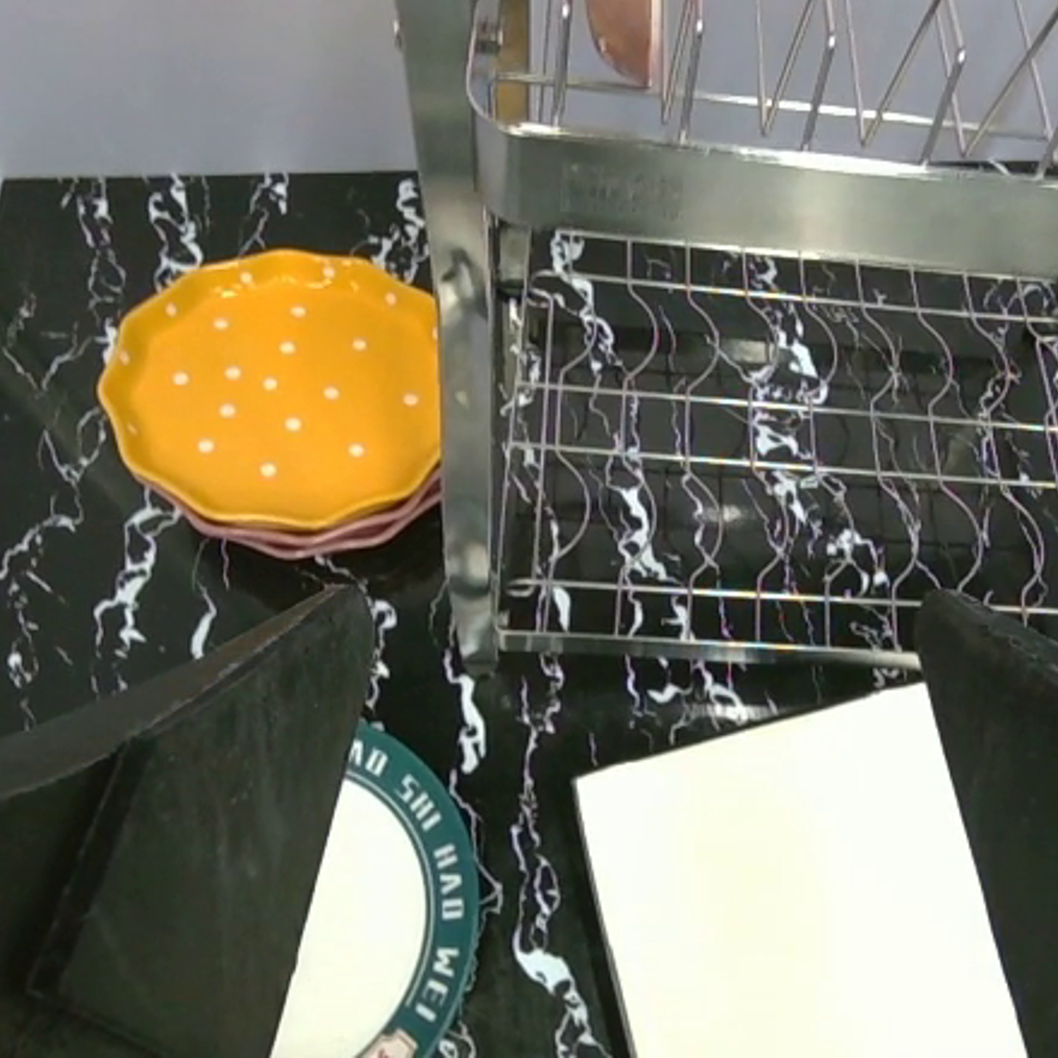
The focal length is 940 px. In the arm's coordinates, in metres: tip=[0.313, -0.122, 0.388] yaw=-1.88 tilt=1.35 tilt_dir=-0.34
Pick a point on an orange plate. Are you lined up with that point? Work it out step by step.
Orange plate: pixel (277, 400)
Where the gripper would land, going straight down: (562, 861)
Offset right in the image ≈ -0.176 m
Offset up in the image ≈ 0.235 m
Image right, in the arm's axes = (cos(yaw), sin(yaw)) = (cos(-1.88), sin(-1.88)) = (-0.304, -0.953)
Image up, in the arm's axes = (-sin(yaw), cos(yaw)) = (0.953, -0.304)
Move = offset right * image right + offset up * image up = -0.176 * (-0.304, -0.953) + 0.235 * (0.953, -0.304) = (0.277, 0.096) m
Goal = tip + move = (0.313, -0.122) + (0.277, 0.096) = (0.590, -0.026) m
Length of the move = sqrt(0.277^2 + 0.096^2) = 0.293 m
Lined up (within 0.02 m)? 0.293 >= 0.02, so no
